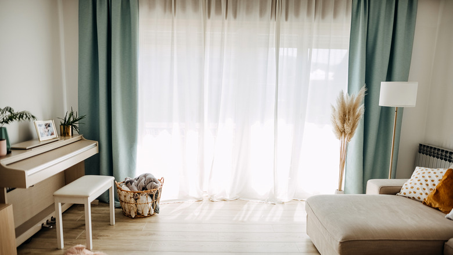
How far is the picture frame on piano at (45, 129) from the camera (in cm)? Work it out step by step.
Opposite edges: (43, 120), (48, 139)
Physical span ~ 19.2 cm
Span in pixels = sqrt((48 - 43)**2 + (139 - 120)**2) = 20 px
Focal length ~ 250 px
Depth = focal length * physical span / span in pixels = 250 * 19.2 / 20 = 240.0 cm
